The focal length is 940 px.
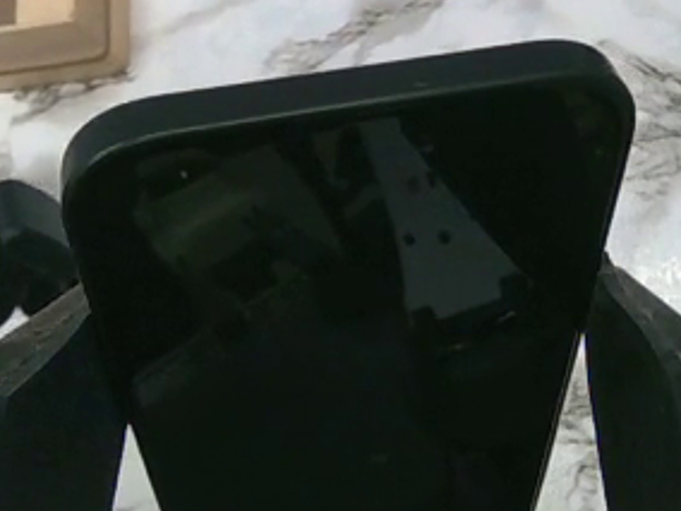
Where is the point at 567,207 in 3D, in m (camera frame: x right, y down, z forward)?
(0.031, -0.007, 0.128)

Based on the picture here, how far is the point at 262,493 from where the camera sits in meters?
0.164

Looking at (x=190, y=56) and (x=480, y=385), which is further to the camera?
(x=190, y=56)

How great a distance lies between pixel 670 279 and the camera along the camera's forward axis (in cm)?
41.9

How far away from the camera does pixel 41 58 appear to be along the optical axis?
19.34 inches

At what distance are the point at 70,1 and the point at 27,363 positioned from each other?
421mm

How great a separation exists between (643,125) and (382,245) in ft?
1.105

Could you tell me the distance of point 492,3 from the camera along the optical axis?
0.457 meters

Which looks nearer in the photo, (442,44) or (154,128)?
(154,128)

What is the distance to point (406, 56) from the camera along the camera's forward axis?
46.4cm

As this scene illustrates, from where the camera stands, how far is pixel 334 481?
166 millimetres

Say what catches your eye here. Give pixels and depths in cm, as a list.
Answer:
- phone (348, 329): 13.9 cm

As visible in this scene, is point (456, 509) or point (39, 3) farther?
point (39, 3)

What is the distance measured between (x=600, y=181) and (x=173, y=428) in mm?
73

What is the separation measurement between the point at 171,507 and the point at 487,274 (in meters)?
0.068

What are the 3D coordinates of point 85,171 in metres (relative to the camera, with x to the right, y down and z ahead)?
(-0.029, -0.010, 0.108)

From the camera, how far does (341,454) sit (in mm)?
161

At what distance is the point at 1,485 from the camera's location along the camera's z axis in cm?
10.0
